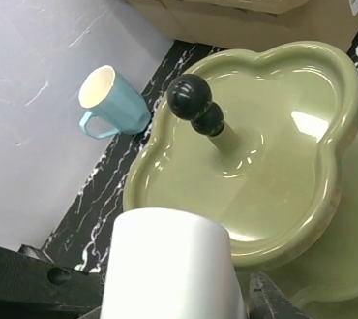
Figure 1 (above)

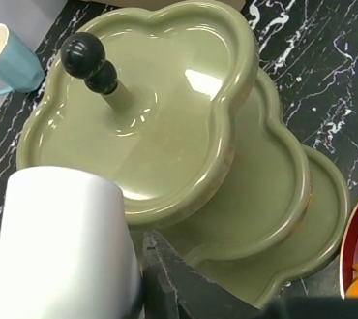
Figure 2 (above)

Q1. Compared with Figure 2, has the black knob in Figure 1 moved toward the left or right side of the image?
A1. right

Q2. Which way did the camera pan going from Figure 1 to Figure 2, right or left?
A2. right

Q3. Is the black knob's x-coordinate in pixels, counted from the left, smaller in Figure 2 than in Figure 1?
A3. yes

